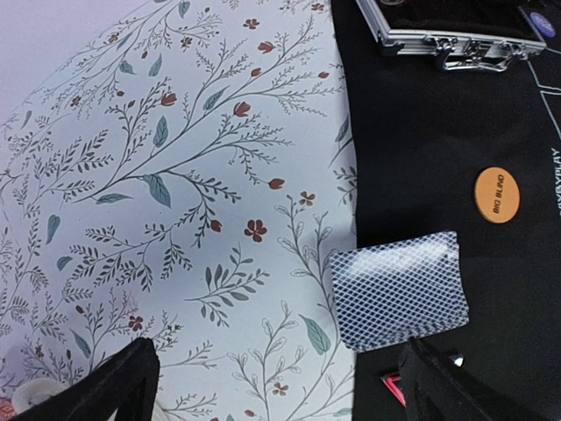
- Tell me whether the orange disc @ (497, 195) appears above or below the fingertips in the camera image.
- above
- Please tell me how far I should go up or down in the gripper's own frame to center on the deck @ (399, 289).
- down 4.3 cm
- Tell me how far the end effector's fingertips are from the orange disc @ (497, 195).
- 22.8 cm
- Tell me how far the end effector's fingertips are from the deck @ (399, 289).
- 12.2 cm
